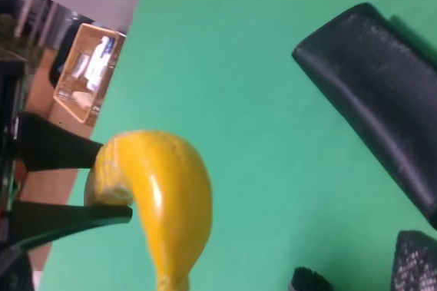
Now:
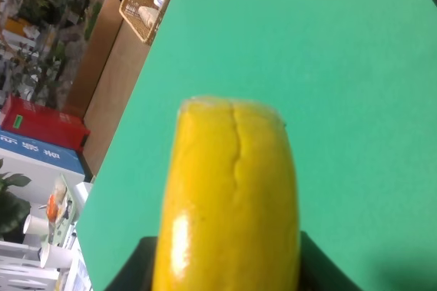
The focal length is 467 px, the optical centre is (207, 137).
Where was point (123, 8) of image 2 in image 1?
[57, 94]
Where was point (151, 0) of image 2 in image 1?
[83, 85]
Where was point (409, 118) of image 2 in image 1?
[303, 150]
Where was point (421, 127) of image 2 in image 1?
[310, 155]
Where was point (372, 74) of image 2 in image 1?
[276, 123]
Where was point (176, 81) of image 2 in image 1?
hidden
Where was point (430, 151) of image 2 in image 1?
[318, 170]
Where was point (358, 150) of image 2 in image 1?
[272, 177]
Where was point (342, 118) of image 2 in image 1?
[259, 157]
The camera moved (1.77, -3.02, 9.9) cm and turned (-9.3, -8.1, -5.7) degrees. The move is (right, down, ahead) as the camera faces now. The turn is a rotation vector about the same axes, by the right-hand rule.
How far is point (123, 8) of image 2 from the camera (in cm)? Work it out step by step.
Same point in image 1: (57, 94)
Lens distortion: small
Corrected for the turn = (57, 94) rotated by (9.3, 8.1, 5.7) degrees = (132, 7)
Shift in x = 132 - 123 = 9 px, too small to triangulate
Estimated depth ≈ 153.9 cm
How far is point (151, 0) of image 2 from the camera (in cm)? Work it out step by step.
Same point in image 1: (83, 85)
Lens distortion: small
Corrected for the turn = (83, 85) rotated by (9.3, 8.1, 5.7) degrees = (158, 0)
Shift in x = 158 - 151 = 7 px, too small to triangulate
Estimated depth ≈ 150.3 cm
